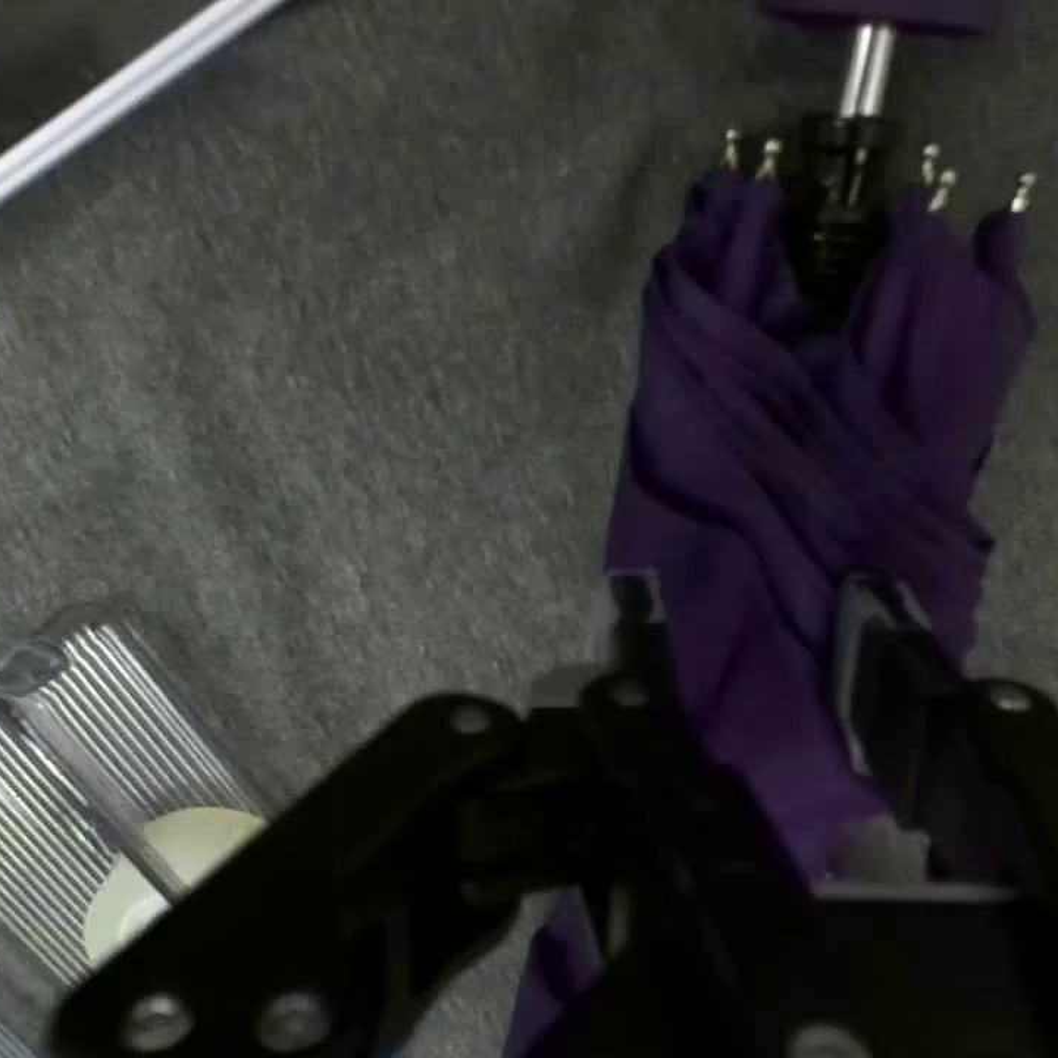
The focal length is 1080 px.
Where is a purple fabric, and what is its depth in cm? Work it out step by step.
Location: (805, 428)
Endpoints: (619, 485), (986, 557)
Apparent size = sqrt((986 - 619)**2 + (557 - 485)**2) = 374 px
Real size ~ 6.4 cm
Distance = focal length * real size / apparent size = 1080 * 6.4 / 374 = 18.5 cm
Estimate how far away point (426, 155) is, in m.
0.20
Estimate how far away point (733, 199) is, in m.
0.18
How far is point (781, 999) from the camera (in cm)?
7.3
